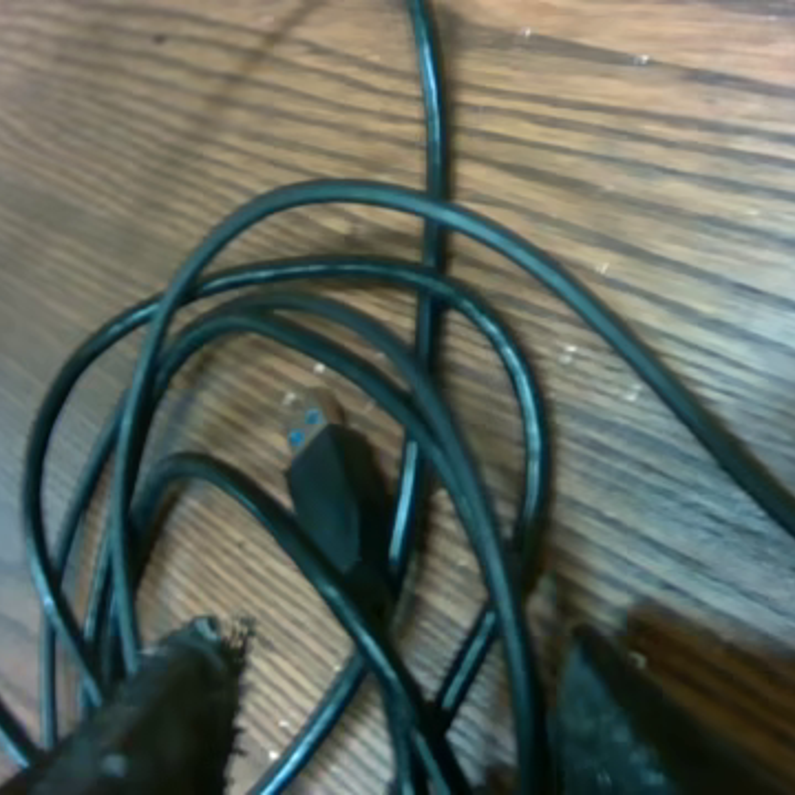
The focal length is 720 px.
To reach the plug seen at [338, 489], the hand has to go left.
